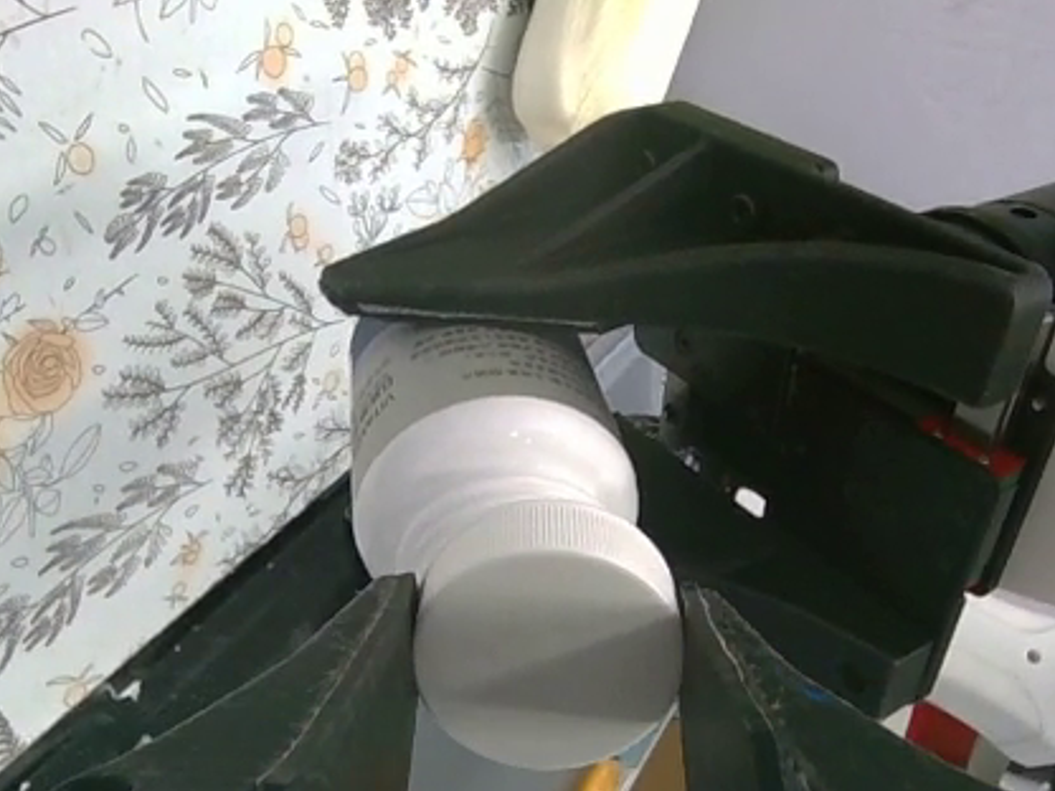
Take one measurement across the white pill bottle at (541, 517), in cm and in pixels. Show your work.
Physical size ≈ 4.6 cm
Opposite edges: (384, 575), (634, 484)
Size in pixels = √((634 − 384)² + (575 − 484)²) = 266 px
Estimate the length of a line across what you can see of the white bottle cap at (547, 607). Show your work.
Physical size ≈ 4.0 cm
Opposite edges: (547, 503), (547, 769)
Size in pixels = 769 − 503 = 266 px
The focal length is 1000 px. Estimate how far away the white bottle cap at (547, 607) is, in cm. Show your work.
Depth = focal length × physical size ÷ size in pixels = 1000 × 4.0 ÷ 266 = 15.0 cm
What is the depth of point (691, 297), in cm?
17.2
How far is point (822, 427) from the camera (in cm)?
20.2
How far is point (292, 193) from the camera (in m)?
0.378
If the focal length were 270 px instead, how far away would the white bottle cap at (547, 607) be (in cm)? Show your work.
Depth = focal length × physical size ÷ size in pixels = 270 × 4.0 ÷ 266 = 4.1 cm
